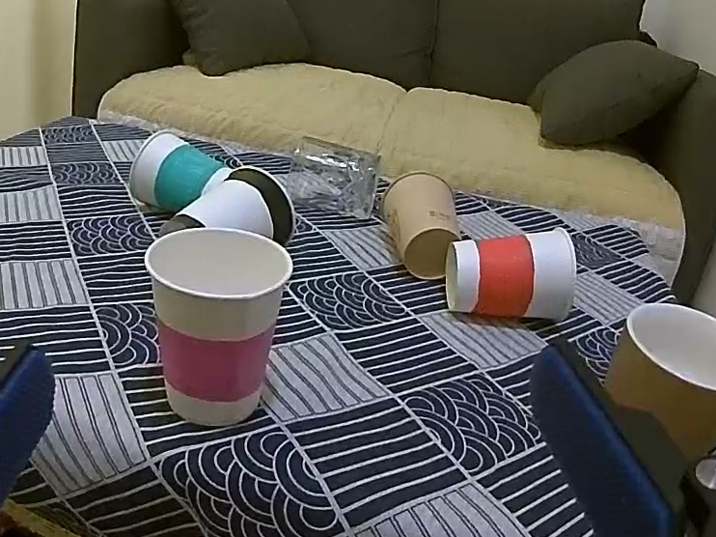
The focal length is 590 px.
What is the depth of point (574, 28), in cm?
127.9
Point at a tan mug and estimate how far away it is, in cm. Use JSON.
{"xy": [688, 389], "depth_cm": 25.7}
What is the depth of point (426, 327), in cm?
42.1
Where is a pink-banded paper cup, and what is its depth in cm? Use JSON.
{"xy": [210, 367], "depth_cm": 28.7}
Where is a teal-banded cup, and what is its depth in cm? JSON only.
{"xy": [168, 176], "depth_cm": 53.0}
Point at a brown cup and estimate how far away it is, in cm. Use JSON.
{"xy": [420, 206], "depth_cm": 49.8}
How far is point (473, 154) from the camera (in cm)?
98.7
